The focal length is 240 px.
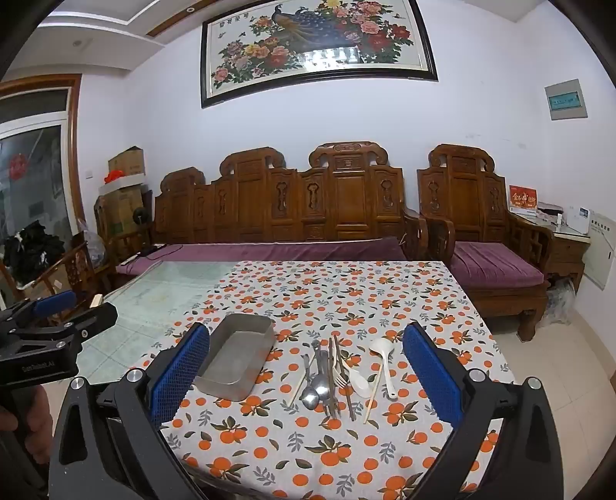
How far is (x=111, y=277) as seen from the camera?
1.513 m

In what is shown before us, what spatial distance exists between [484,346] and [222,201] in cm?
180.3

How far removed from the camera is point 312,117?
142.0cm

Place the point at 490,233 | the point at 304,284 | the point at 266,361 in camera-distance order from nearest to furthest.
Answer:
1. the point at 266,361
2. the point at 304,284
3. the point at 490,233

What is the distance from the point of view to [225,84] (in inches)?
56.04

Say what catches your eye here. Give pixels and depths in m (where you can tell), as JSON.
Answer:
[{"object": "glass-topped table", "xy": [161, 292]}, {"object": "armchair", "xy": [481, 239], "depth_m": 1.287}, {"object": "empty rectangular metal tray", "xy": [225, 387], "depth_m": 0.347}, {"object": "orange-patterned tablecloth", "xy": [315, 446], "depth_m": 0.275}]

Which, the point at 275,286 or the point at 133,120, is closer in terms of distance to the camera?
the point at 275,286

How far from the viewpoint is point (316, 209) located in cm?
155.4

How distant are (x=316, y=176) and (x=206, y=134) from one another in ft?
3.277

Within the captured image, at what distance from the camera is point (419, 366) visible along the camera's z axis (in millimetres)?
91

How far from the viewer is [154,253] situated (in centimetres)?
166.9

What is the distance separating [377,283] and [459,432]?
71.8 cm

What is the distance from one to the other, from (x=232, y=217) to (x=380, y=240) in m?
1.070

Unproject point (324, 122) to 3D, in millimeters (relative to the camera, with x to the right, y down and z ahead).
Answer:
(121, -936, 1417)

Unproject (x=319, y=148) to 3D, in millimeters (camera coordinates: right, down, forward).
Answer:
(86, -749, 1469)

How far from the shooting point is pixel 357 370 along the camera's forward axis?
0.420 metres

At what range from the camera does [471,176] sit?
1.248m

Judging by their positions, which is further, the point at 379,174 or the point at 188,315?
the point at 379,174
